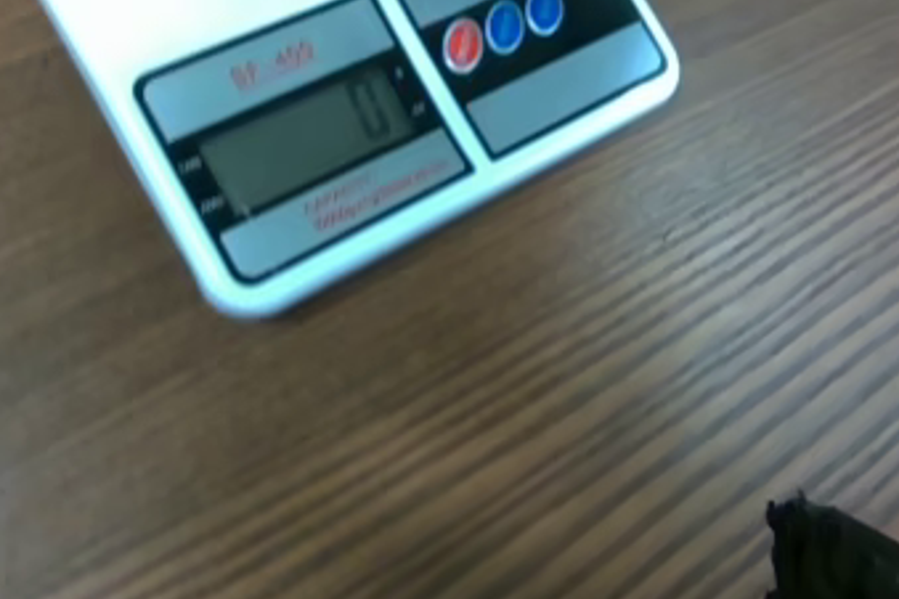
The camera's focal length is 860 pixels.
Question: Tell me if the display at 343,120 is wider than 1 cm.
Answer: yes

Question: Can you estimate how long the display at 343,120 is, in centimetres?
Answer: 5.0

